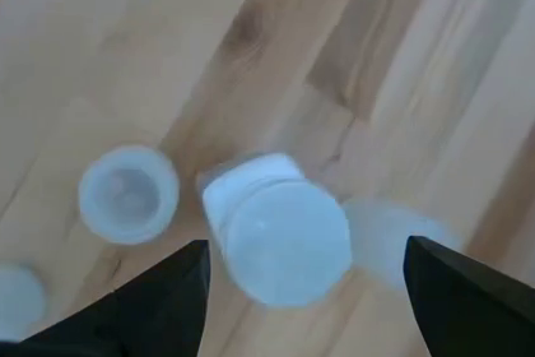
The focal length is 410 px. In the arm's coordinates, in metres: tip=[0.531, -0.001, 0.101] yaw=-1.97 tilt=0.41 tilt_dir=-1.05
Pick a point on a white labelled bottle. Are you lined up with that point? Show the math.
White labelled bottle: pixel (277, 241)
Spot straight below the gripper: (288, 245)
Offset right in the picture ≈ -0.004 m
Offset up in the picture ≈ 0.001 m
Picture right, in the arm's axes = (cos(yaw), sin(yaw)) = (cos(-1.97), sin(-1.97)) = (-0.389, -0.921)
Picture up, in the arm's axes = (-sin(yaw), cos(yaw)) = (0.921, -0.389)
Move = offset right × picture right + offset up × picture up = -0.004 × (-0.389, -0.921) + 0.001 × (0.921, -0.389) = (0.002, 0.003) m
Goal = tip + move = (0.531, -0.001) + (0.002, 0.003) = (0.533, 0.002) m
Distance to move = √(0.002² + 0.003²) = 0.004 m
Lined up (within 0.02 m)? 0.004 < 0.02, so yes
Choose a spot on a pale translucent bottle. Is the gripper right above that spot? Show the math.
Pale translucent bottle: pixel (128, 193)
Spot straight below the gripper: (288, 245)
Offset right in the picture ≈ -0.048 m
Offset up in the picture ≈ 0.016 m
Picture right, in the arm's axes = (cos(yaw), sin(yaw)) = (cos(-1.97), sin(-1.97)) = (-0.389, -0.921)
Picture up, in the arm's axes = (-sin(yaw), cos(yaw)) = (0.921, -0.389)
Move = offset right × picture right + offset up × picture up = -0.048 × (-0.389, -0.921) + 0.016 × (0.921, -0.389) = (0.033, 0.038) m
Goal = tip + move = (0.531, -0.001) + (0.033, 0.038) = (0.564, 0.037) m
Distance to move = √(0.033² + 0.038²) = 0.050 m
Lined up (within 0.02 m)? 0.050 ≥ 0.02, so no
